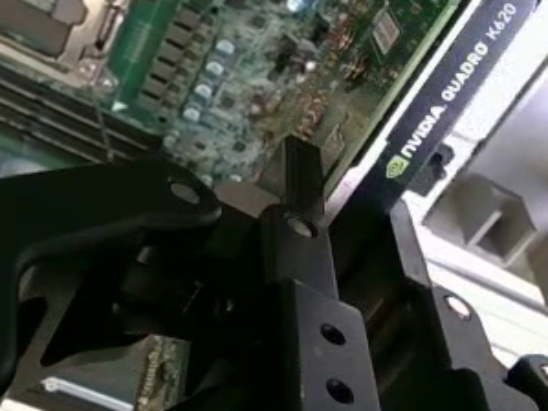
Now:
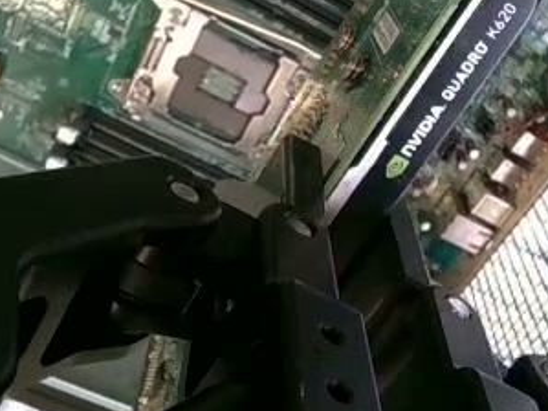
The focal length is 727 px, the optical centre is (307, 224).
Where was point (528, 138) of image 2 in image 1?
hidden
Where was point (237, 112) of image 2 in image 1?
[56, 23]
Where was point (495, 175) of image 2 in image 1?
hidden
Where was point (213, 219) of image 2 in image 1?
on the gripper
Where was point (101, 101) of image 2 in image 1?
out of view
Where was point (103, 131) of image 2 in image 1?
out of view
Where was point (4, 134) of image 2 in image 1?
out of view
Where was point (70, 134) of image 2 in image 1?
out of view
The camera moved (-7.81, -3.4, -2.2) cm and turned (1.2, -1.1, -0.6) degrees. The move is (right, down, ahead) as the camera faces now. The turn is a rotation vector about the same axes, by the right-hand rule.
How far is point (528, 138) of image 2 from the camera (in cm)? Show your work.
In image 1: hidden, so can't triangulate
Depth by eye ≈ 36.8 cm
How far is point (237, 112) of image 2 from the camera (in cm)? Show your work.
In image 1: (56, 23)
Lens distortion: small
Corrected for the turn = (56, 23) rotated by (-1.2, 1.1, 0.6) degrees = (75, 38)
Disparity in x = 75 − 237 = -162 px
Pixels from centre = 75 − 307 = -232 px
Depth = (focal length × move right − pixels from centre × move ahead) ÷ disparity = (727 × (-7.81) − (-232) × (-2.2)) ÷ (-162) = (-5677.87 − 510.4) ÷ (-162) = -6188.27 ÷ (-162) = 38.2 cm
